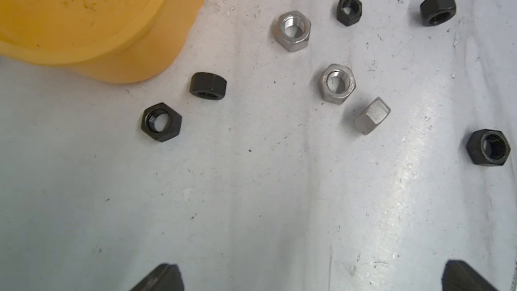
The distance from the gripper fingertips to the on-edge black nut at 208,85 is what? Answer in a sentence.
The gap between the jaw tips and the on-edge black nut at 208,85 is about 11.8 cm.

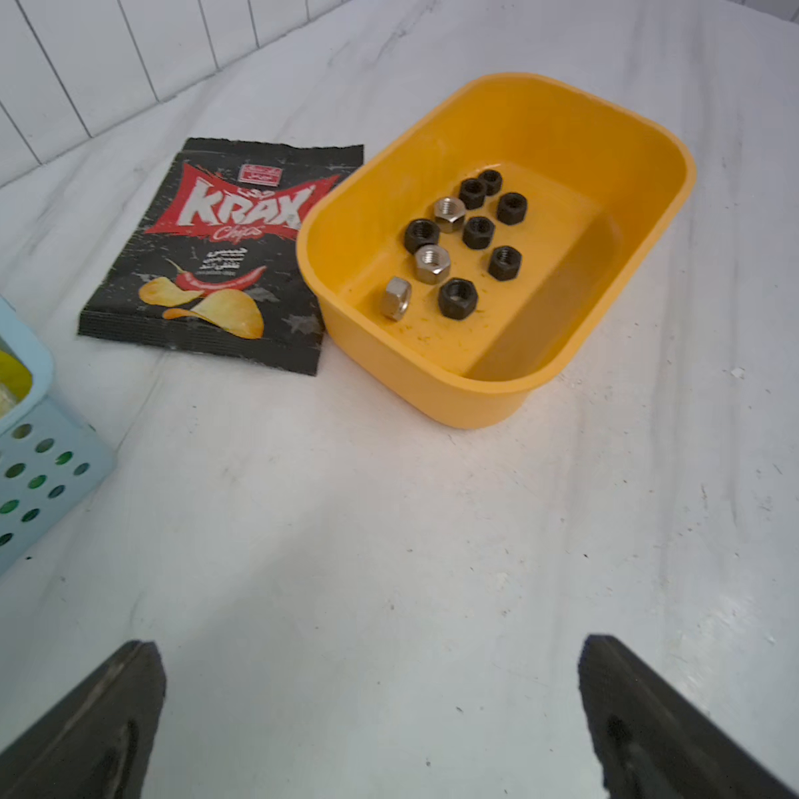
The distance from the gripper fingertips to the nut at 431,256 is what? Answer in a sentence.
The gap between the jaw tips and the nut at 431,256 is about 26.3 cm.

